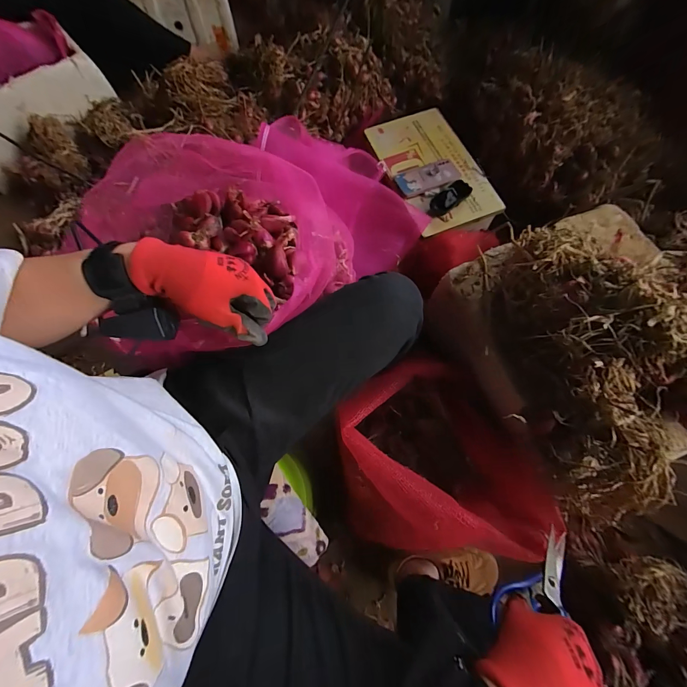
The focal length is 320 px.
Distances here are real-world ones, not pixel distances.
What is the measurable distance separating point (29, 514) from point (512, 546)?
550 millimetres

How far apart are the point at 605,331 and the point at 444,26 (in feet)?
4.709

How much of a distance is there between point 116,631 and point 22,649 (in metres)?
0.038

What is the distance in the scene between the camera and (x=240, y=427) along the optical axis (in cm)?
39.1

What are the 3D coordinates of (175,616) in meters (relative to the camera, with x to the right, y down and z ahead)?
(-0.125, 0.203, 0.237)

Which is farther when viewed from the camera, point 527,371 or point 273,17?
point 273,17

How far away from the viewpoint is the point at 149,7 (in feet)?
3.548

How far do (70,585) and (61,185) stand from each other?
1.218m

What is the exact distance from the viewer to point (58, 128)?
38.40 inches

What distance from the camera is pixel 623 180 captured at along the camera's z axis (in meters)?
0.920

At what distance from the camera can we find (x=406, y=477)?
0.504 metres

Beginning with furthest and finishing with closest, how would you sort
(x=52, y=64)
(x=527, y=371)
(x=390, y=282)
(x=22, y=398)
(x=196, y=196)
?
(x=52, y=64)
(x=527, y=371)
(x=196, y=196)
(x=390, y=282)
(x=22, y=398)

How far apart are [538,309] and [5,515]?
0.577 m

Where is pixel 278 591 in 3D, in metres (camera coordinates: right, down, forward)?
(-0.080, 0.306, 0.395)

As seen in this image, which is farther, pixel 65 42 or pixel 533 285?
pixel 65 42

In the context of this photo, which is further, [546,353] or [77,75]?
[77,75]

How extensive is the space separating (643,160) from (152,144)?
135.8 cm

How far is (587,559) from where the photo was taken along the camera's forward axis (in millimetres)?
662

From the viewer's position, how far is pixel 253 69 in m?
0.907

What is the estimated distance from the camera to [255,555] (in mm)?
419

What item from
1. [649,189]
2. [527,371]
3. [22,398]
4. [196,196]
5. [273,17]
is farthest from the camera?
[273,17]

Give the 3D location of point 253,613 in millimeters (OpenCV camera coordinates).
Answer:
(-105, 315, 374)

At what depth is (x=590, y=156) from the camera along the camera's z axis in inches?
33.91
